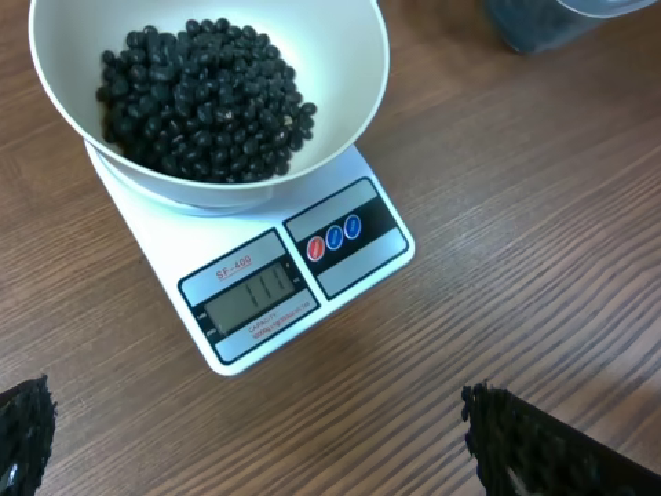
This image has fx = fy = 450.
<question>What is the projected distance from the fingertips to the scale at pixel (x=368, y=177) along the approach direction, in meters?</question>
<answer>0.212 meters</answer>
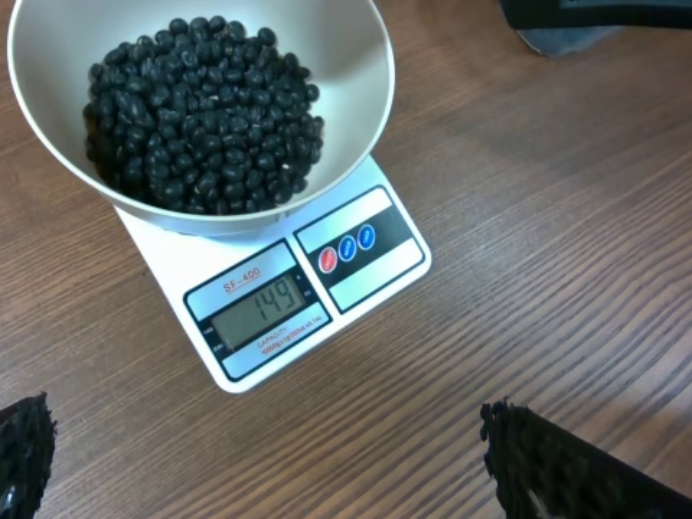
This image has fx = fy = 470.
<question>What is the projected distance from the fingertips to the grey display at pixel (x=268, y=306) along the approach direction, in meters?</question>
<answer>0.156 meters</answer>
